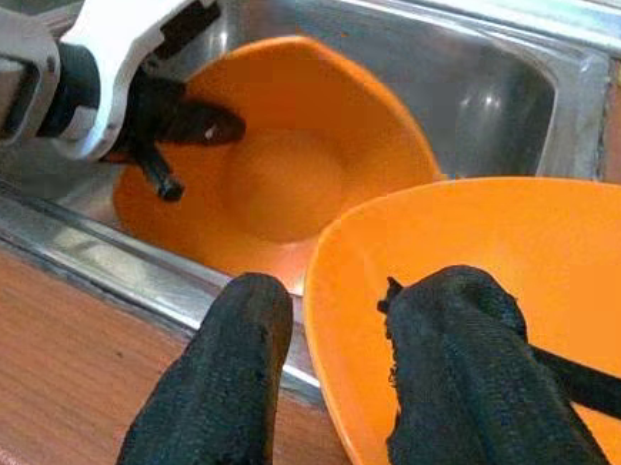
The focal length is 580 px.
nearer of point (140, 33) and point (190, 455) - point (190, 455)
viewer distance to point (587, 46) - 49 cm
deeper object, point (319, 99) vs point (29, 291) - point (319, 99)
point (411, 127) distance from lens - 34 cm
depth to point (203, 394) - 7 cm
